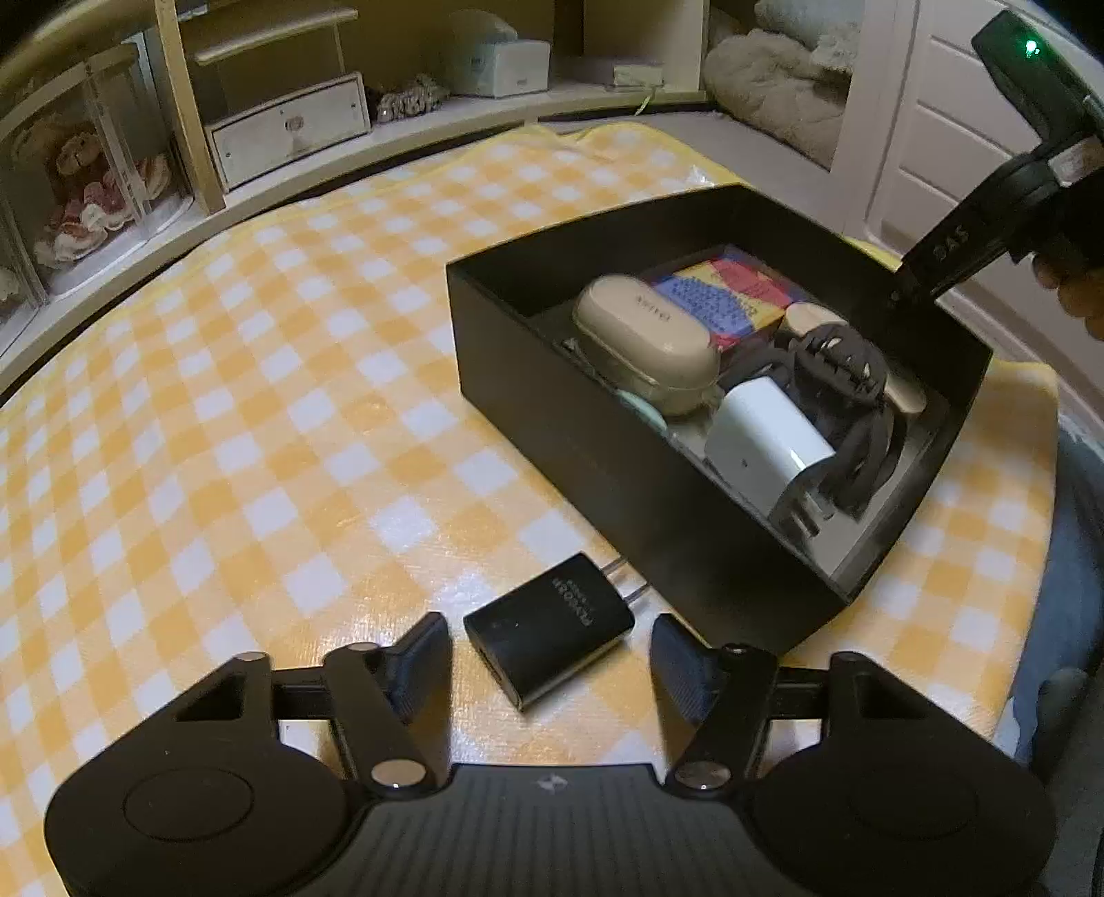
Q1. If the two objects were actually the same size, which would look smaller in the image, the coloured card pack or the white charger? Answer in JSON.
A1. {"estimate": "the coloured card pack"}

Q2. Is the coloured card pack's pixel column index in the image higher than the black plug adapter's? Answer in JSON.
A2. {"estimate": "yes"}

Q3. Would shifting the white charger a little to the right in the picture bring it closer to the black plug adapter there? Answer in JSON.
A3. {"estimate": "no"}

